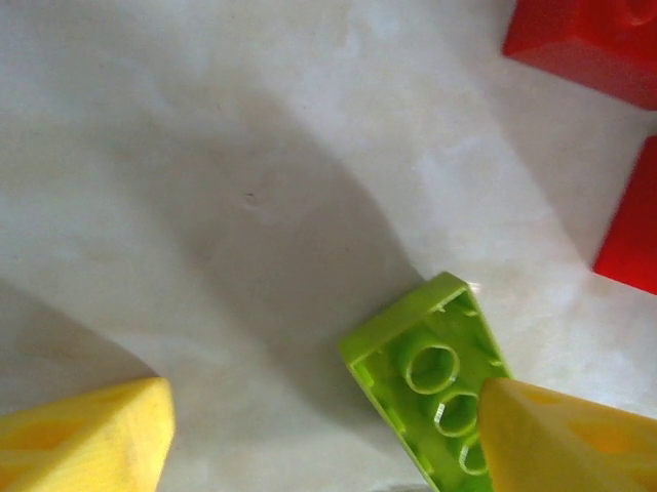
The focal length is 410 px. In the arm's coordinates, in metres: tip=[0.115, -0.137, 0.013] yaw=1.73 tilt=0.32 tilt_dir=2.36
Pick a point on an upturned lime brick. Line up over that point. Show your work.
Upturned lime brick: at (422, 374)
Where the gripper would land: (319, 384)
Offset right in the image ≈ 0.024 m
Offset up in the image ≈ 0.003 m
Image right, in the arm's axes = (cos(yaw), sin(yaw)) = (cos(1.73), sin(1.73)) = (-0.159, 0.987)
Image up, in the arm's axes = (-sin(yaw), cos(yaw)) = (-0.987, -0.159)
Move = offset right * image right + offset up * image up = 0.024 * (-0.159, 0.987) + 0.003 * (-0.987, -0.159) = (-0.007, 0.023) m
New position = tip + move = (0.115, -0.137) + (-0.007, 0.023) = (0.108, -0.114) m
Distance to move = sqrt((-0.007)^2 + 0.023^2) = 0.024 m
Lined up before the move (within 0.02 m)? 0.024 >= 0.02, so no
